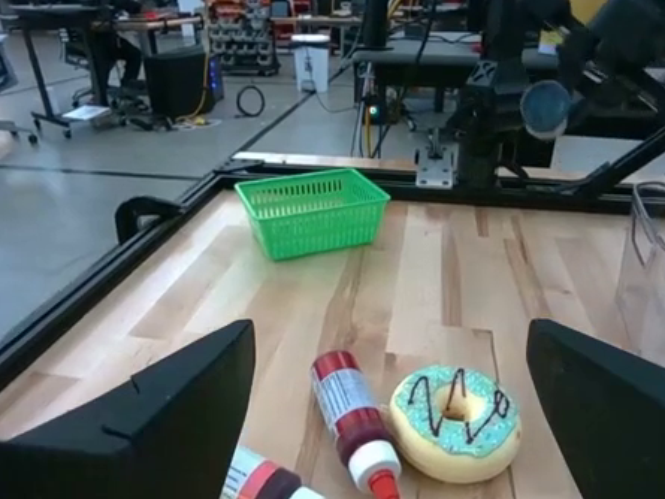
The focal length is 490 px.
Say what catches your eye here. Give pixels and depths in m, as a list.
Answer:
- red bottle (350,405): 0.296 m

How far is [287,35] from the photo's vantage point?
18.422 ft

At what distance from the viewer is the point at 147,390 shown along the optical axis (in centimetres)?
7.2

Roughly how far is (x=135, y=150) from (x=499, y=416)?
3.886 m

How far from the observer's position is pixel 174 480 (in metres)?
0.069

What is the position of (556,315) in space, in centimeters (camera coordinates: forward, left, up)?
(42.9, -20.3, -6.0)

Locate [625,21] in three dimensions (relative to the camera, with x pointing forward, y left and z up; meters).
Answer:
(0.355, -0.222, 0.172)

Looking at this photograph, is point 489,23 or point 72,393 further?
point 489,23

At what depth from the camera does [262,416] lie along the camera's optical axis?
0.334m

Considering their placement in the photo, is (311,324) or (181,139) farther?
(181,139)

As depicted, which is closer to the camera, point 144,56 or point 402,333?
point 402,333

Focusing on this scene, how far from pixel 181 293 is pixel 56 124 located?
4.357 metres

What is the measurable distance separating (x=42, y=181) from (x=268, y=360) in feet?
11.015

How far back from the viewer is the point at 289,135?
158.72 inches

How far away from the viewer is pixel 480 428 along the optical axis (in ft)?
0.929

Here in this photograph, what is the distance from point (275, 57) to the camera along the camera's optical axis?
5.517 m

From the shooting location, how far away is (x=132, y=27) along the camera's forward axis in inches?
155.13

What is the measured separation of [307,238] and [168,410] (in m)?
0.457
